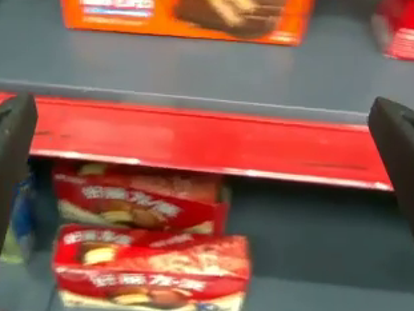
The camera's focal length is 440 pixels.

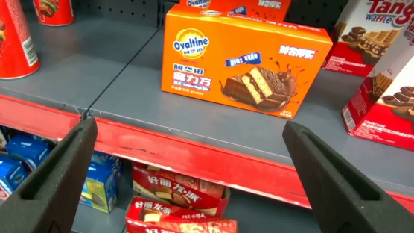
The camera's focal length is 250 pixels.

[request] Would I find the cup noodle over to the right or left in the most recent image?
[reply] Right
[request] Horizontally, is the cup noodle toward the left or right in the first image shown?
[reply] Left
